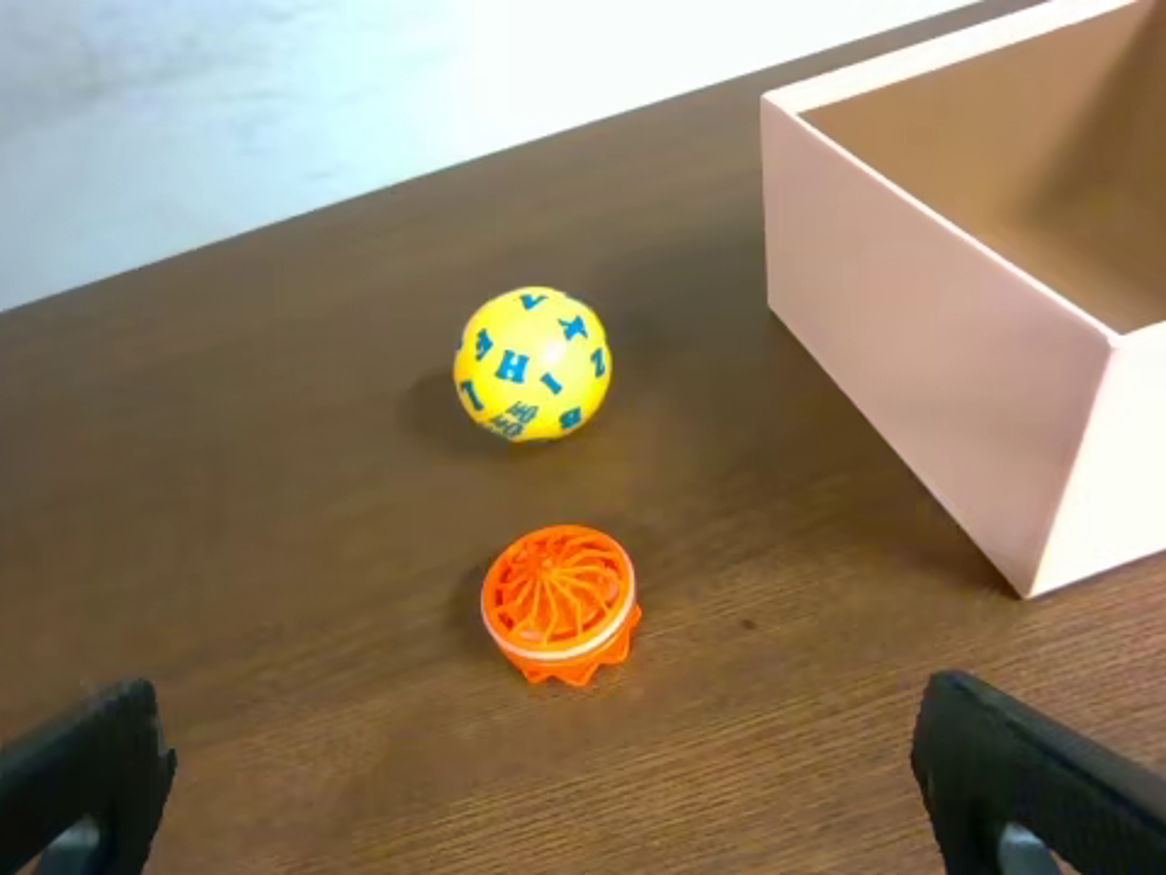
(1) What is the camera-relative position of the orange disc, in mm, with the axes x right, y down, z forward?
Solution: 3, 51, 254
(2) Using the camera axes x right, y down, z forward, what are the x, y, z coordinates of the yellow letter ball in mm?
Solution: -6, -30, 303
